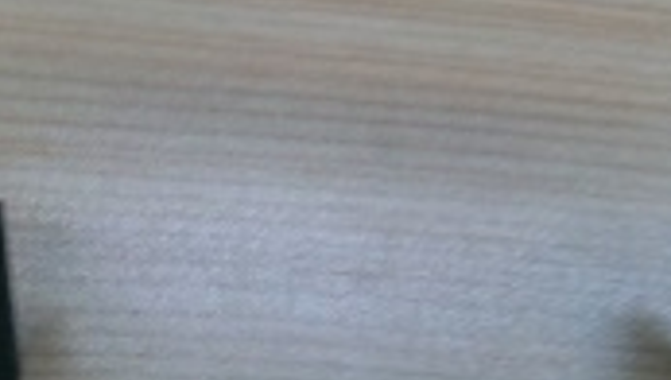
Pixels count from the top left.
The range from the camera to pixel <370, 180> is 11.4 cm.
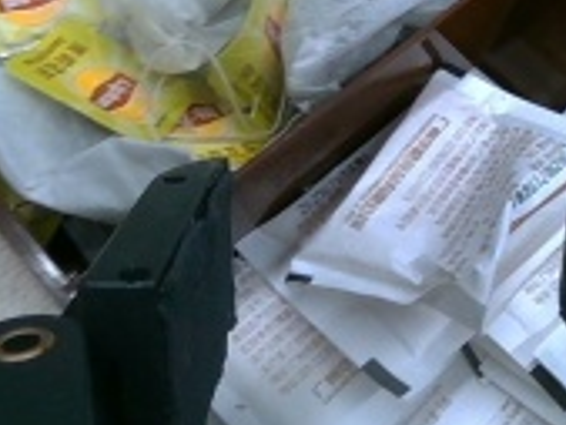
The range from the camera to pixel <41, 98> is 13.8 cm.
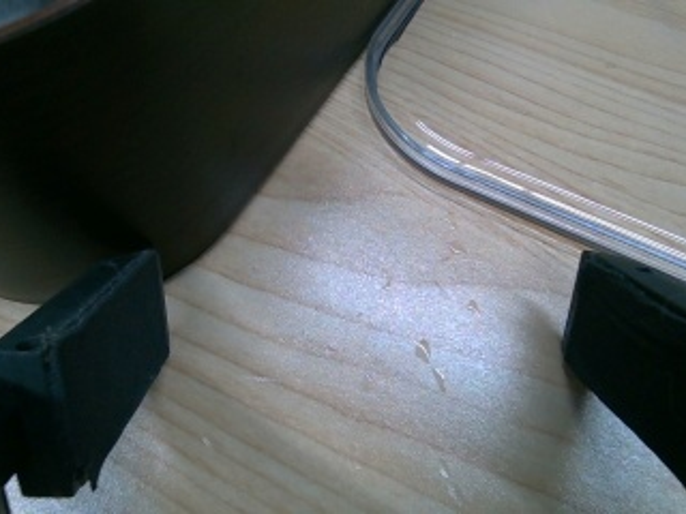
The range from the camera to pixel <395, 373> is 13.2 cm.
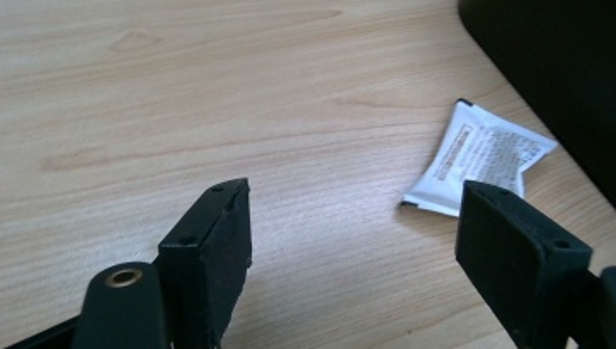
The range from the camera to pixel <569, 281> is 6.5 cm.
